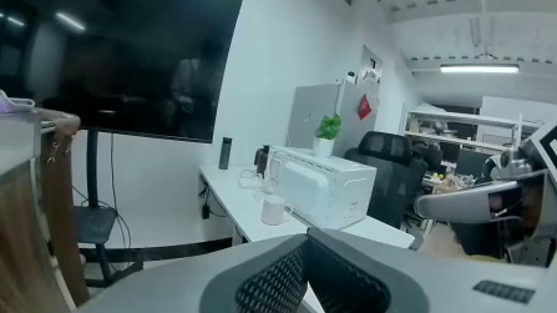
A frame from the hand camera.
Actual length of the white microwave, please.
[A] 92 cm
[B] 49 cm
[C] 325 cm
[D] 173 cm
B
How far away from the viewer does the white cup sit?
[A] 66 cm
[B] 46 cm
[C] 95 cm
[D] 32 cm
A
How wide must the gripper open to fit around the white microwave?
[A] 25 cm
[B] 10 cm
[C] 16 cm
A
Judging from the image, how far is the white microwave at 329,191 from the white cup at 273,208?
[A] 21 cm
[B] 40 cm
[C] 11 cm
A
